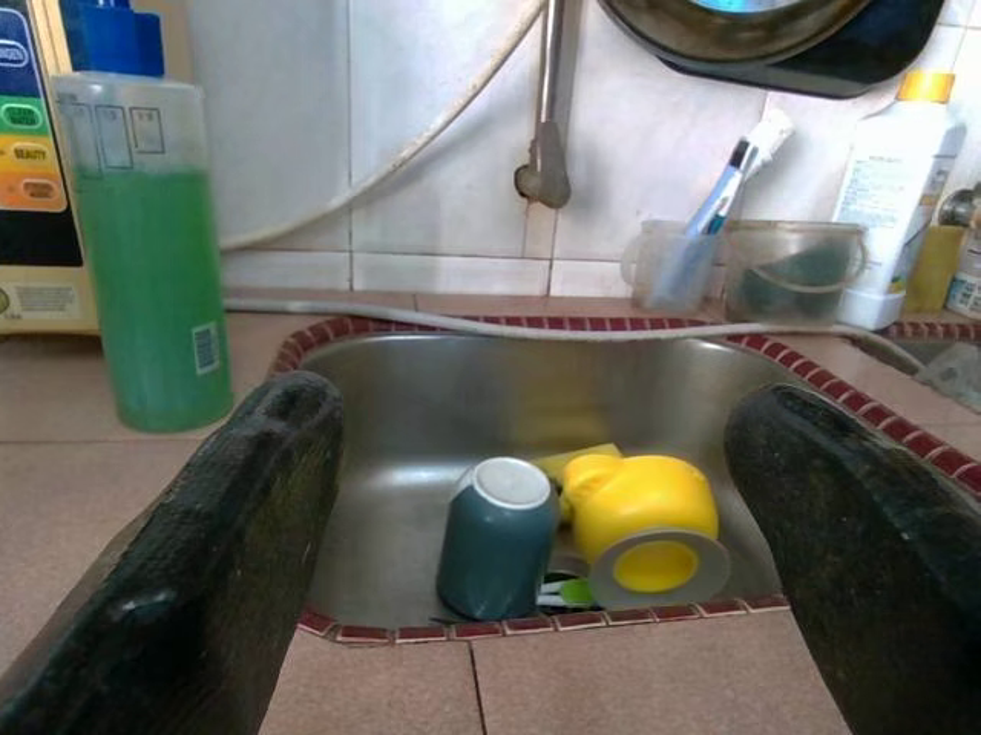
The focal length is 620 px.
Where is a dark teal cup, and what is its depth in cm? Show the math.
Position in the image: (494, 536)
Edge pixels: (444, 530), (551, 550)
Size in pixels = sqrt((551 - 444)**2 + (550 - 530)**2) = 109 px
Physical size ~ 7.4 cm
Distance = focal length * physical size / size in pixels = 620 * 7.4 / 109 = 42.1 cm
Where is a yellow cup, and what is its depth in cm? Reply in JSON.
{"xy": [644, 519], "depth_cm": 41.3}
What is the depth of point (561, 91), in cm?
53.9
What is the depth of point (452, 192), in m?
0.55
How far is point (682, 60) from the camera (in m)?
0.52
